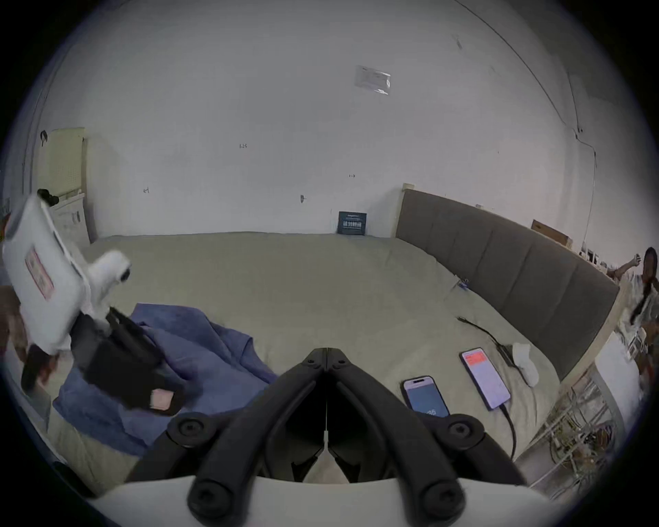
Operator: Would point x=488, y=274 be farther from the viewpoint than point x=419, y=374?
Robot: yep
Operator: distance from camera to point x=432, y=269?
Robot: About 69.4 cm.
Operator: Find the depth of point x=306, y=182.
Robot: That's 100.4 cm.
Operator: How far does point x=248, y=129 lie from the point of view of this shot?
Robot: About 80.2 cm from the camera.
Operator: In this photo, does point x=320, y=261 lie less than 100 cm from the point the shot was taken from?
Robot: yep
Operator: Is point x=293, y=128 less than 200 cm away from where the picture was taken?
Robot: yep
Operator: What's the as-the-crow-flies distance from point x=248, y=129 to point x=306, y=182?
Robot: The distance is about 43.6 cm.
